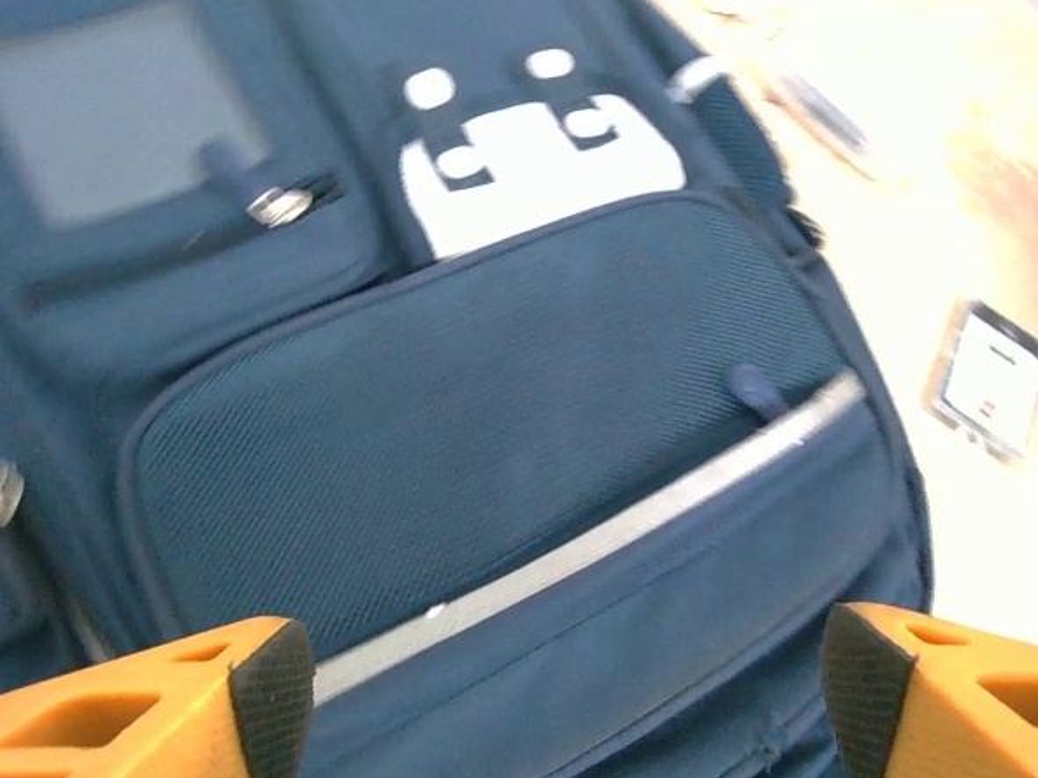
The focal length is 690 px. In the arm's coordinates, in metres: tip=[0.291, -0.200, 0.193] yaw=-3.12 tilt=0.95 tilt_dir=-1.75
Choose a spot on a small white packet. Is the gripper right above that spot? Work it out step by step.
Small white packet: pixel (987, 380)
Going straight down, the gripper lands at: (466, 692)
Error right in the image ≈ 0.300 m
Error up in the image ≈ 0.173 m
Image right, in the arm's axes = (cos(yaw), sin(yaw)) = (cos(-3.12), sin(-3.12)) = (-1.000, -0.022)
Image up, in the arm's axes = (-sin(yaw), cos(yaw)) = (0.022, -1.000)
Move = error right × image right + error up × image up = 0.300 × (-1.000, -0.022) + 0.173 × (0.022, -1.000) = (-0.296, -0.180) m
Target = tip + move = (0.291, -0.200) + (-0.296, -0.180) = (-0.005, -0.380) m
Length of the move = √((-0.296)² + (-0.180)²) = 0.346 m
Lined up (within 0.02 m)? 0.346 ≥ 0.02, so no
